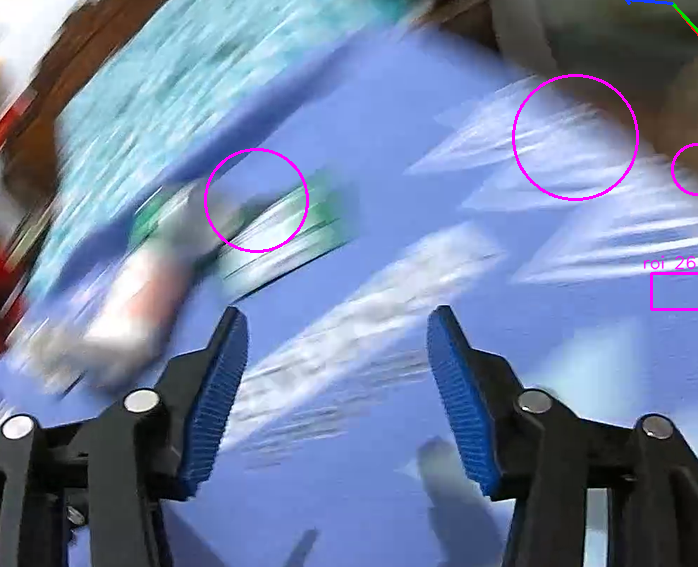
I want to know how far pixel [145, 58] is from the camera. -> about 159.4cm
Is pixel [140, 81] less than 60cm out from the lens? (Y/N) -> N
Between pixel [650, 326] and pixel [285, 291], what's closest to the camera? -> pixel [650, 326]
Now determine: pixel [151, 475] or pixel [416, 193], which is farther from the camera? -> pixel [416, 193]
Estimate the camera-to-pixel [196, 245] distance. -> about 32.5cm
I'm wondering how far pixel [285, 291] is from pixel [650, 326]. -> about 21.5cm
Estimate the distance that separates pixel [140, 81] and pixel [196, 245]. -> about 155.8cm
